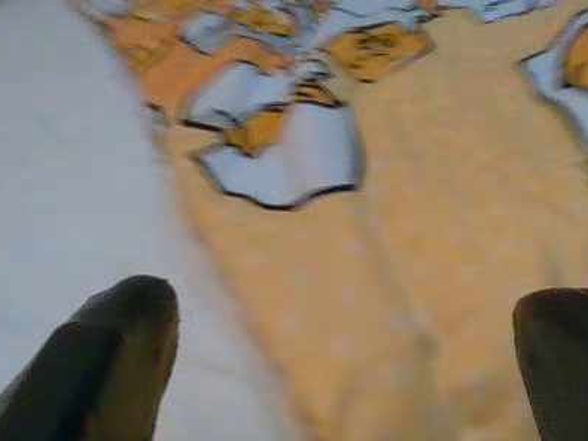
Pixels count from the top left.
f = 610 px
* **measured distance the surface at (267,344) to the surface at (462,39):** 405 mm
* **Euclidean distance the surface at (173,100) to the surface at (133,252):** 200 mm
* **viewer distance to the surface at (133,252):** 365 mm
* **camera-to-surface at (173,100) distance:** 524 mm
